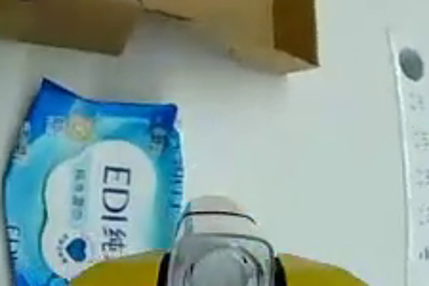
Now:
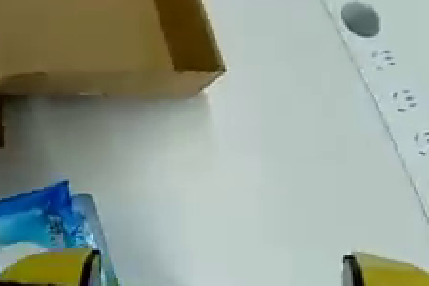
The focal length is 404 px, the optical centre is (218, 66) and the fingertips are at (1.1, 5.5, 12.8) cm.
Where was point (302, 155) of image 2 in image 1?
[339, 151]
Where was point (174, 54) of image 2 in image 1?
[277, 35]
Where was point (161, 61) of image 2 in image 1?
[268, 38]
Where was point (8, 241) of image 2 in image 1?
[111, 137]
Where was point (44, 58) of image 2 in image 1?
[195, 6]
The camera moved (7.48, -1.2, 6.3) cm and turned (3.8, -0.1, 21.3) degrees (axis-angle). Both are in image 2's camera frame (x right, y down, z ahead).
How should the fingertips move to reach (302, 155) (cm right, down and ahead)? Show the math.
Match in image 1: (339, 151)
Lens distortion: too large to triangulate
Estimated depth ≈ 28.8 cm
Right of the camera ≈ 6.2 cm
Down from the camera ≈ 6.5 cm
Offset = (right, down, depth) − fingertips = (6.2, 6.5, 28.8) − (1.1, 5.5, 12.8) = (5.1, 1.0, 16.0) cm
Between the fingers? no
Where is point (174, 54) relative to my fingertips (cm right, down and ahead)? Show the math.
Match in image 1: (277, 35)
Lens distortion: small
Corrected for the turn = (277, 35) rotated by (-3.8, 0.1, -21.3) degrees = (267, 42)
Disparity in x = 267 − 174 = 93 px
Pixels from centre = 267 − 218 = 49 px
Depth = (focal length × move right − pixels from centre × move ahead) ÷ disparity = (404 × 7.48 − 49 × 6.3) ÷ 93 = (3021.92 − 308.7) ÷ 93 = 2713.22 ÷ 93 = 29.2 cm
Right of the camera = (x − centre x) × depth ÷ focal length = (174 − 218) × 29.2 ÷ 404 = -3.2 cm
Down from the camera = (y − centre y) × depth ÷ focal length = (54 − 66) × 29.2 ÷ 404 = -0.9 cm
Offset = (right, down, depth) − fingertips = (-3.2, -0.9, 29.2) − (1.1, 5.5, 12.8) = (-4.3, -6.4, 16.4) cm
Between the fingers? no
